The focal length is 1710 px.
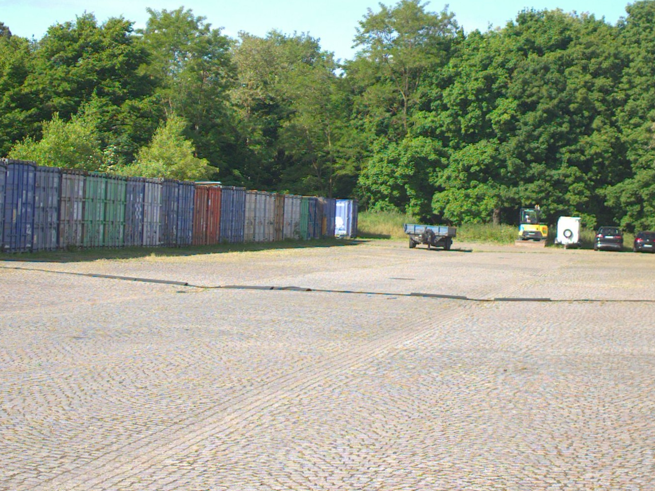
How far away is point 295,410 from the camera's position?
14.1 m

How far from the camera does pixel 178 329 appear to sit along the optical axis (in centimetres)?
2190

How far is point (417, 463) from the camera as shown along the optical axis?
36.6ft

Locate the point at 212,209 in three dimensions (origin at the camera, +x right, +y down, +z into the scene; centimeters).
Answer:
(-467, -143, 6950)

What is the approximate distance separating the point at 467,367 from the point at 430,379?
5.88 ft

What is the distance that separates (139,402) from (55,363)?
2789 mm

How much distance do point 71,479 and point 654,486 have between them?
11.5ft

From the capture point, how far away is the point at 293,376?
17095 millimetres

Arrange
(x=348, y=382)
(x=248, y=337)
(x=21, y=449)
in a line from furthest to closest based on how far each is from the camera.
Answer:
(x=248, y=337) → (x=348, y=382) → (x=21, y=449)

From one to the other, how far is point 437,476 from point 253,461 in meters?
1.34

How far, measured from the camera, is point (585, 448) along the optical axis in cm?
1190

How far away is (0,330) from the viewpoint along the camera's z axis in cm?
2085

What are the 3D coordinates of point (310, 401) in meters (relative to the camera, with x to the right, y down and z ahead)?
(-0.15, 1.33, 14.73)

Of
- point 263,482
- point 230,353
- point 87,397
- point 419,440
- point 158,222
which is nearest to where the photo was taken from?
point 263,482

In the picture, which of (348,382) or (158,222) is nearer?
(348,382)

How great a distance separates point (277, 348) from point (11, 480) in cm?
1021

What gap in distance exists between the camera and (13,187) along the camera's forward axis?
151 feet

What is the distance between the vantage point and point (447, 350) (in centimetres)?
2118

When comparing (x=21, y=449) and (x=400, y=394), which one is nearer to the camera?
(x=21, y=449)

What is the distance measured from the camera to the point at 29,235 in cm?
4766

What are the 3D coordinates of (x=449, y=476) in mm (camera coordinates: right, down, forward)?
(750, 1413, 10532)

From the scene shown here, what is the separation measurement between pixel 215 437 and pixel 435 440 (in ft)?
5.23

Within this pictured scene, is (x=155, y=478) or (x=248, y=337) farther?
(x=248, y=337)
